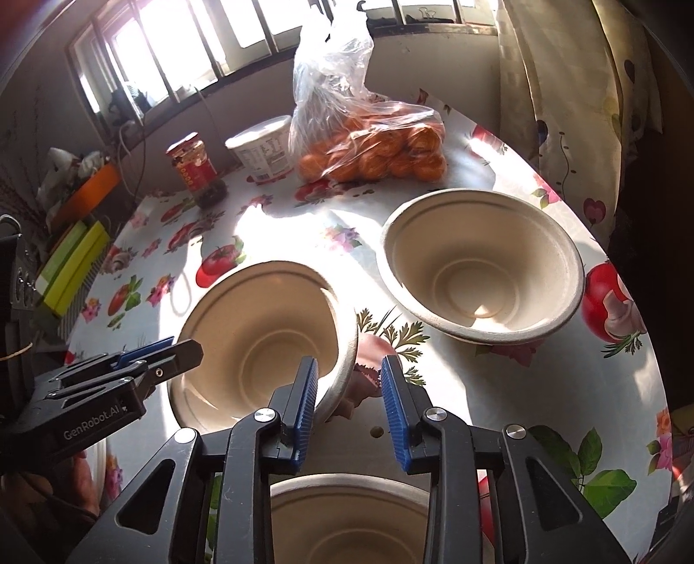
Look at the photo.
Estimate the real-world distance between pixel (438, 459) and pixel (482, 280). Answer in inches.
5.9 inches
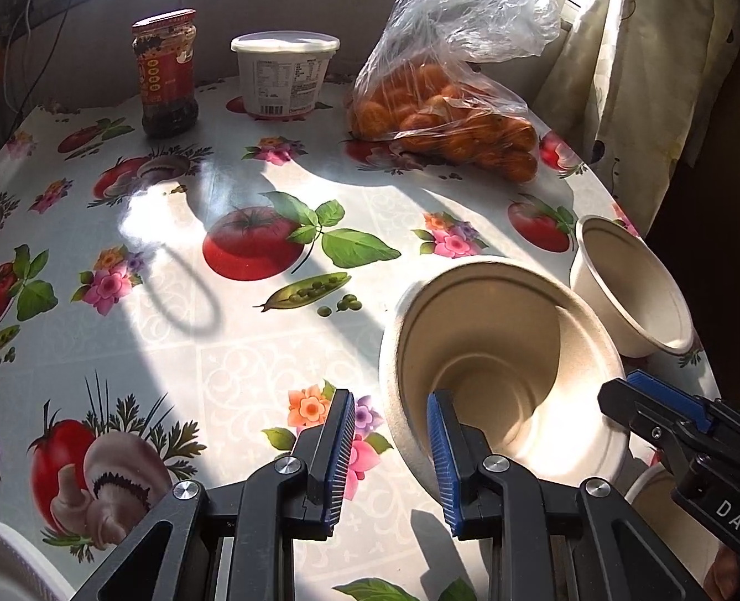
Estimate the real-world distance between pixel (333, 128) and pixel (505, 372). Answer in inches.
11.4 inches
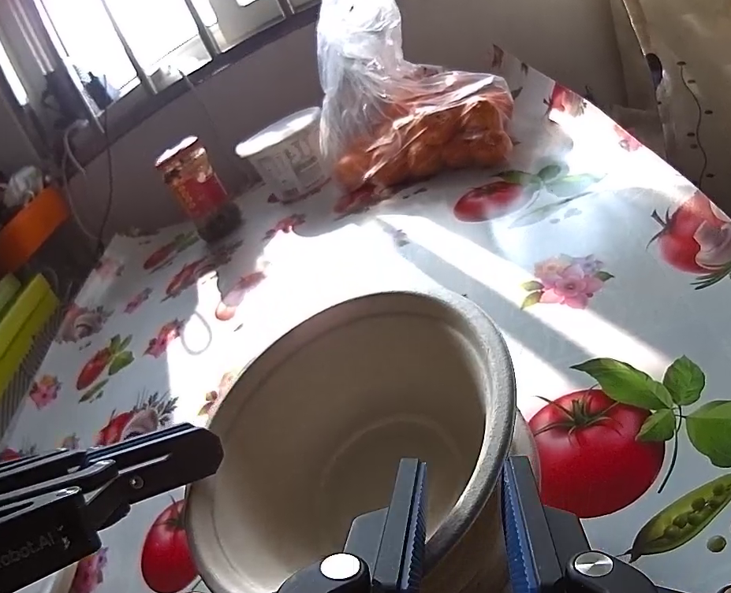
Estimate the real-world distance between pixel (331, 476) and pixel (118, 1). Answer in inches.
35.3 inches
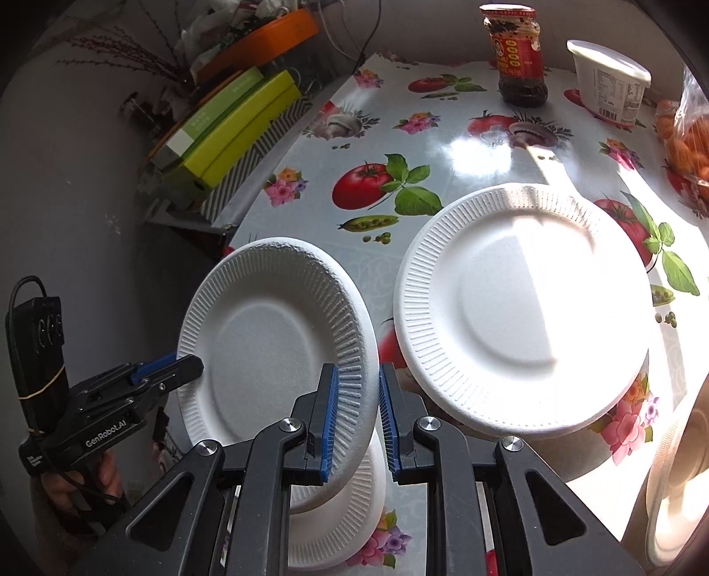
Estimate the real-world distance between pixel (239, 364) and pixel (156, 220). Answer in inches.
30.4 inches
